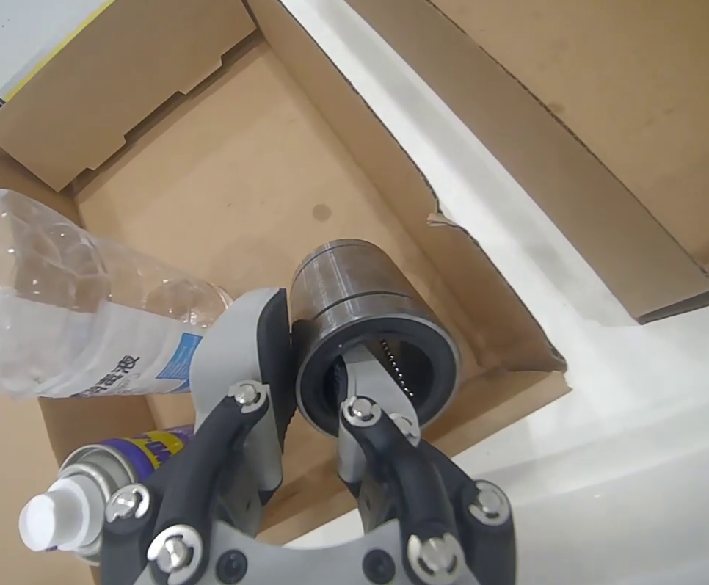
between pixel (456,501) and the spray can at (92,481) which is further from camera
spray can at (92,481)
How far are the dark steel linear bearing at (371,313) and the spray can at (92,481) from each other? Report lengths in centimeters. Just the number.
11.1
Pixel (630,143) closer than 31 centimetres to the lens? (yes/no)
Yes
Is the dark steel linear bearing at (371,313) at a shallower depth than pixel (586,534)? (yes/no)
Yes
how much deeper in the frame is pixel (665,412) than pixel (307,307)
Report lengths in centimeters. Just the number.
4.0
